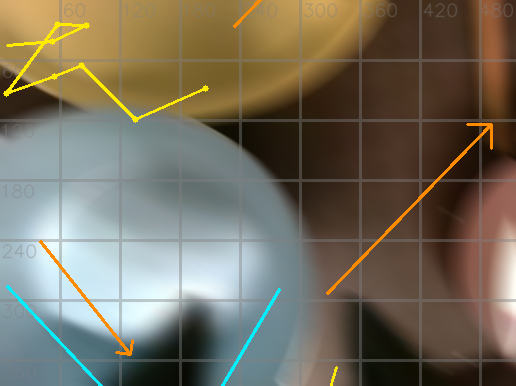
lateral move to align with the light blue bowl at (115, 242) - 7 centimetres to the left.
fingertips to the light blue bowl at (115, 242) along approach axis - 5 centimetres.
